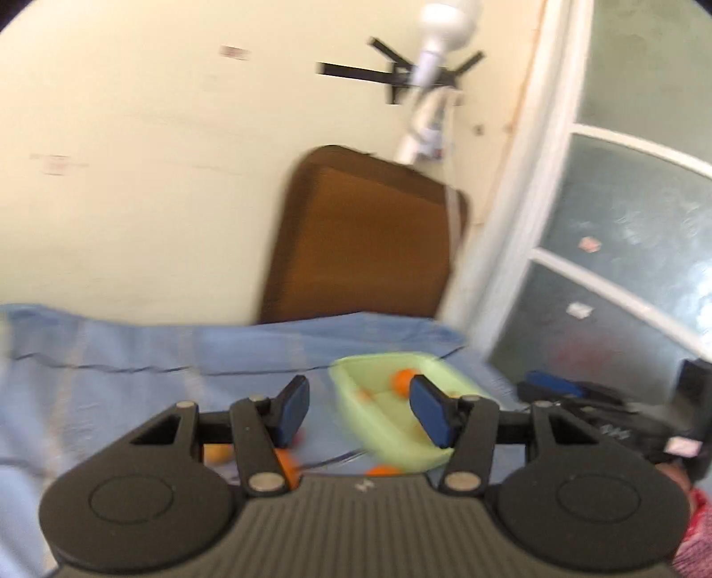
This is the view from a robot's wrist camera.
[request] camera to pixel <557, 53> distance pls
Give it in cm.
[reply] Roughly 49.2 centimetres.
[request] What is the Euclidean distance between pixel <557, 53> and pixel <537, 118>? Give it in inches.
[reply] Somewhere around 7.9 inches.
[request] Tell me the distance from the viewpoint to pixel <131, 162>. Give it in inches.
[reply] Depth: 11.8 inches.
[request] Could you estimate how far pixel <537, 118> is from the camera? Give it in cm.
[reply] That's 55.7 centimetres.
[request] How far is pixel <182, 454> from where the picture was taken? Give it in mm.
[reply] The depth is 64 millimetres.
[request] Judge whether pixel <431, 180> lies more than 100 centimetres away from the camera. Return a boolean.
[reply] false
